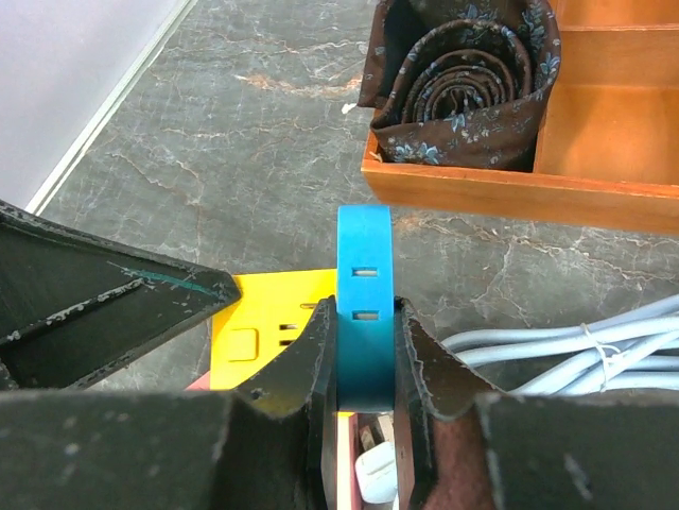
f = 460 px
Query: how far away is the surface at (183, 33) from the camera in this shot
Result: 0.388 m
Query: What's the camera depth reading for the surface at (459, 50)?
Result: 0.243 m
Query: Please tell me the depth of the surface at (605, 253) as seen from the camera.
Result: 0.235 m
Query: what is distance of the surface at (203, 327) to the camera
Result: 0.306 m
Query: From the camera, how far is the surface at (185, 299)?
Result: 0.174 m
